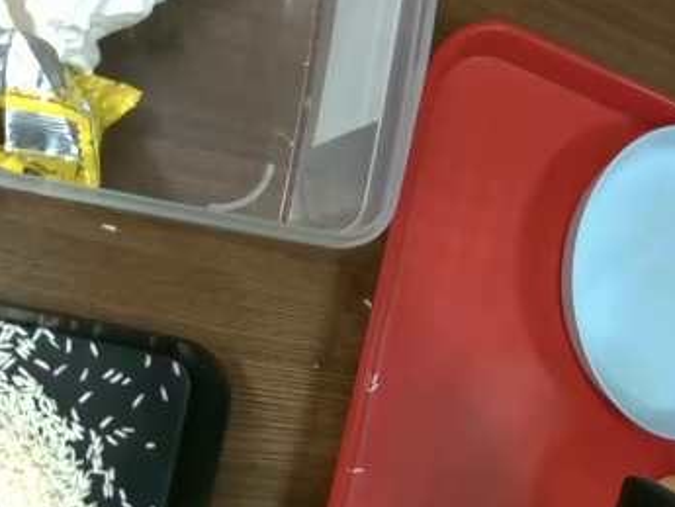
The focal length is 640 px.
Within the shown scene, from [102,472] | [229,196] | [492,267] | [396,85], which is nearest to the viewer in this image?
[396,85]

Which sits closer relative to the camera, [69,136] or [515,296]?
[69,136]

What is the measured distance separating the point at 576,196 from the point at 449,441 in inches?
6.27

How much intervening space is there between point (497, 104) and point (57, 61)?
229 mm

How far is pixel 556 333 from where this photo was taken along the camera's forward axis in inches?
14.38

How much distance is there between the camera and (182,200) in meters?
0.294

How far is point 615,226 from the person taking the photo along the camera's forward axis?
381 mm

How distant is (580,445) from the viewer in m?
0.367

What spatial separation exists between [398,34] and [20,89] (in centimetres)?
14.1

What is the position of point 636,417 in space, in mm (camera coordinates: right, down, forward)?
(172, 95, 367)

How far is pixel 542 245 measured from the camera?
36.5cm

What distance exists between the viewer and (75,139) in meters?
0.243

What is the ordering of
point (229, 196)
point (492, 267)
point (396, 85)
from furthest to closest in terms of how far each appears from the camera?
point (492, 267) → point (229, 196) → point (396, 85)

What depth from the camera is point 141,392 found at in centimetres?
27.8

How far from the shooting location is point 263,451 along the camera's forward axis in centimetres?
30.0

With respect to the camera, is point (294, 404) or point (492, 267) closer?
point (294, 404)

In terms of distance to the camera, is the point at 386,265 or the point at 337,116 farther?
the point at 386,265

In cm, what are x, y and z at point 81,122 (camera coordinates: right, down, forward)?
(-9.9, -5.0, 24.2)

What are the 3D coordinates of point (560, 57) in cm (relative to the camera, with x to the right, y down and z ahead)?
(12.3, -10.8, 36.1)

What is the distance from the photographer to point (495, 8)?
0.365m

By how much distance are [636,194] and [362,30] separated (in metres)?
0.212

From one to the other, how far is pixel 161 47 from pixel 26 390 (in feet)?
0.539

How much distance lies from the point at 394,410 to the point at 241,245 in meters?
0.115
